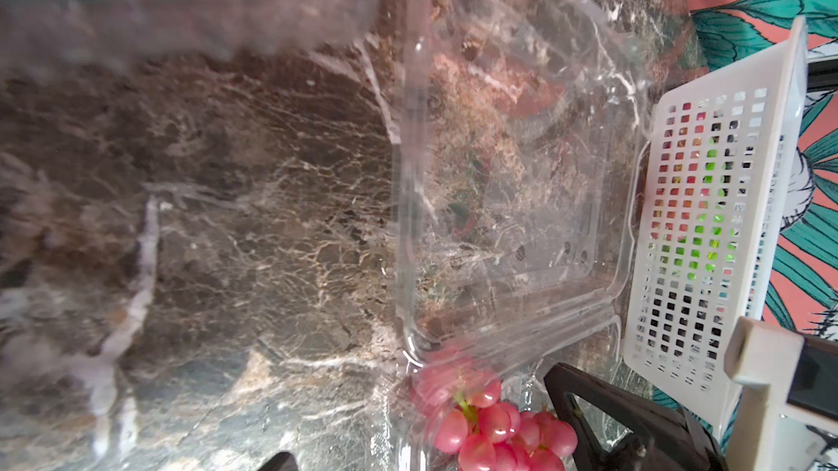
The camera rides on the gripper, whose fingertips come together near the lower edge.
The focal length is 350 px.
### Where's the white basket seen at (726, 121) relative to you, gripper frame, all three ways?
Right: 222 millimeters, up: 62 millimeters, forward: 253 millimeters.

